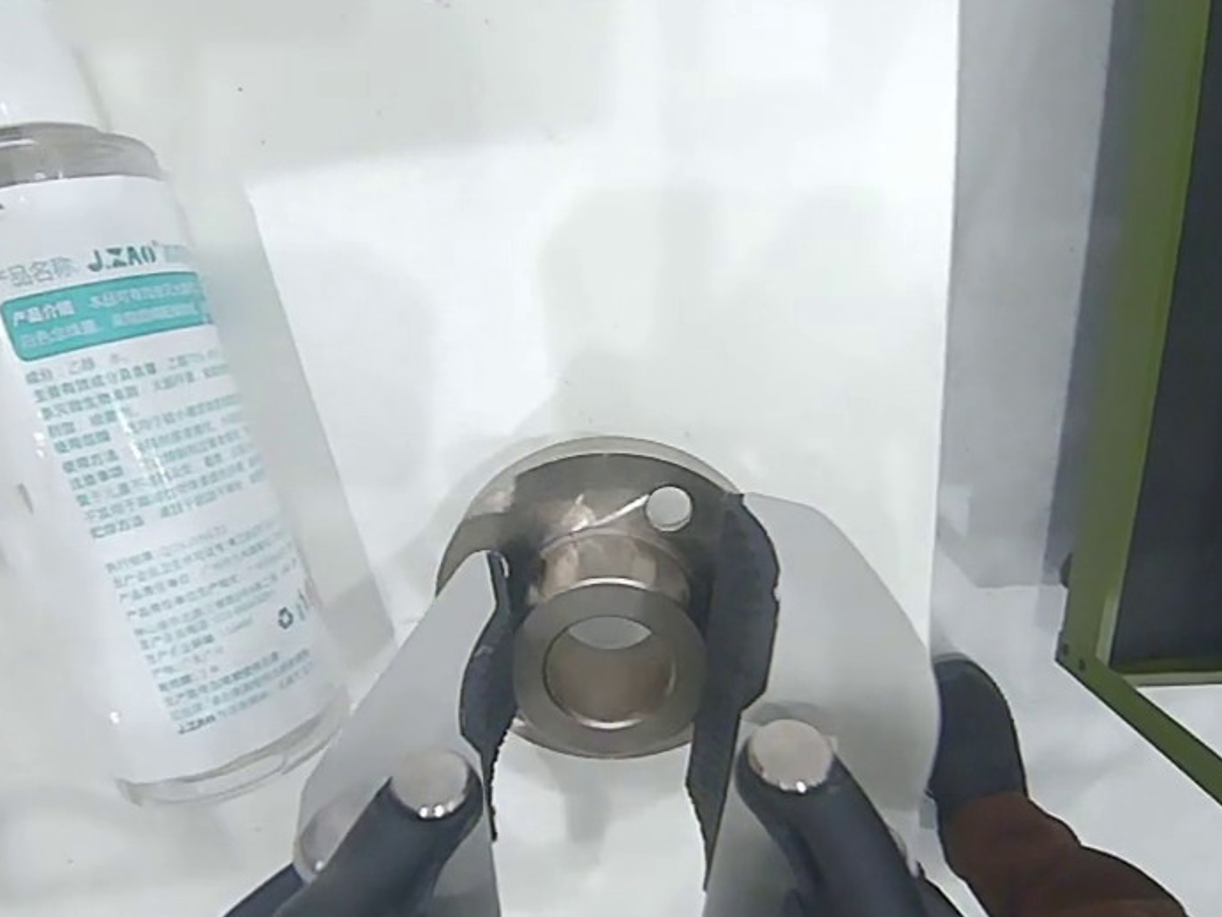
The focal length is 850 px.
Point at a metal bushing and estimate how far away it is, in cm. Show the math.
Pixel: (609, 526)
Edge pixels: (557, 750), (594, 440)
Apparent size = √((594 − 557)² + (750 − 440)²) = 312 px
True size ≈ 4.8 cm
Distance = focal length × true size / apparent size = 850 × 4.8 / 312 = 13.1 cm
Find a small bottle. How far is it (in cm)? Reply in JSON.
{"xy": [29, 240], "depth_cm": 10.9}
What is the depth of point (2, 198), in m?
0.107
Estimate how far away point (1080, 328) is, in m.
0.723
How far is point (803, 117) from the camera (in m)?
0.127
